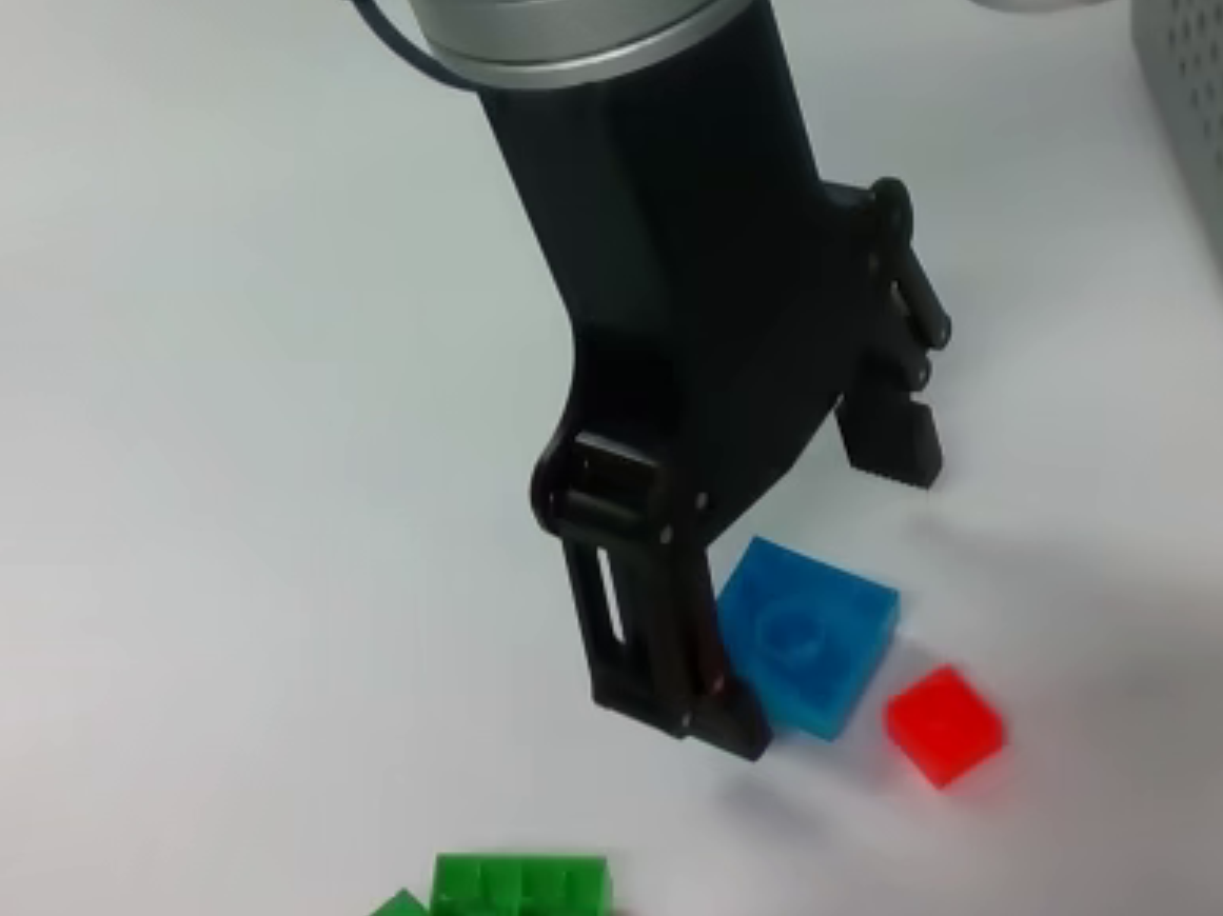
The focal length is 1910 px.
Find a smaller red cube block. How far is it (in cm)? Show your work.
Position in the image: (940, 724)
Edges: (906, 756), (982, 695)
Apparent size = sqrt((982 - 906)^2 + (756 - 695)^2) = 97 px
Actual size: about 1.8 cm
Distance from the camera = focal length * actual size / apparent size = 1910 * 1.8 / 97 = 35.4 cm
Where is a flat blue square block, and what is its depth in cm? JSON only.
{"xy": [804, 642], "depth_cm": 36.9}
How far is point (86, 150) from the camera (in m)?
0.533
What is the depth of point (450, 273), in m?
0.472
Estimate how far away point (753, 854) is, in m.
0.350
